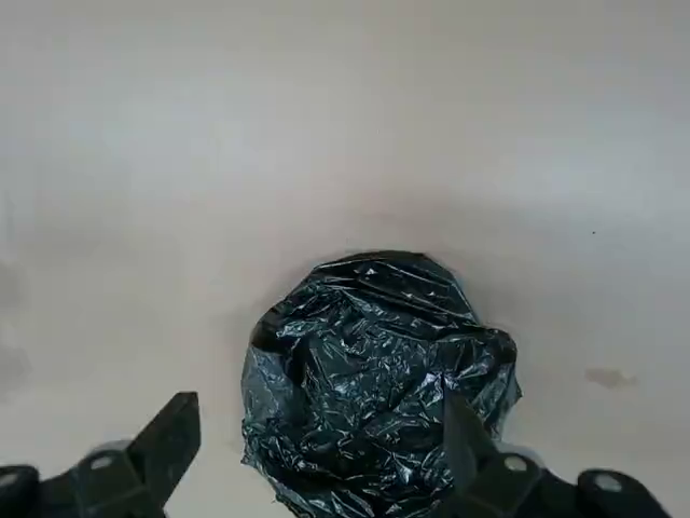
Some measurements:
Prompt: How far does the hand need to go straight ahead to be even with the bag near 377,367? A rough figure will do.
Response: ~361 mm.

Prompt: lateral offset of the bag near 377,367 from the gripper fingers? A rough figure will do.
Response: Right by 41 mm.

